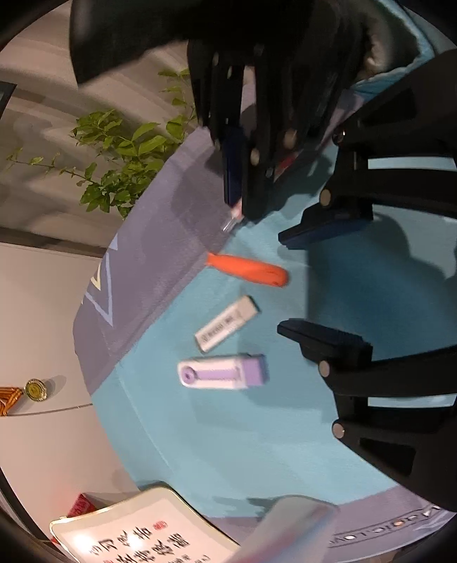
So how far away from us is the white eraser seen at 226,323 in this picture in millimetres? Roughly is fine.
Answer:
152 millimeters
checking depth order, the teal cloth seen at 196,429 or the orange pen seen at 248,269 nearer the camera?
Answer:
the orange pen
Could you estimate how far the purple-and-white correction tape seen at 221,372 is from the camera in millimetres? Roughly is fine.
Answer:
145 millimeters
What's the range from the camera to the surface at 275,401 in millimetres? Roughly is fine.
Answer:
135 millimeters
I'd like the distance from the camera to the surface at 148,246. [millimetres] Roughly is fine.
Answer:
226 millimeters
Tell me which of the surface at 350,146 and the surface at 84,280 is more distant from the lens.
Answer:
the surface at 84,280
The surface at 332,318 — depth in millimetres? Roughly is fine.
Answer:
120 millimeters
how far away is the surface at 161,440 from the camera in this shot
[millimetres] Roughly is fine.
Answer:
197 millimeters
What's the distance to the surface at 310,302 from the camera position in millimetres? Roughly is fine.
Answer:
129 millimeters
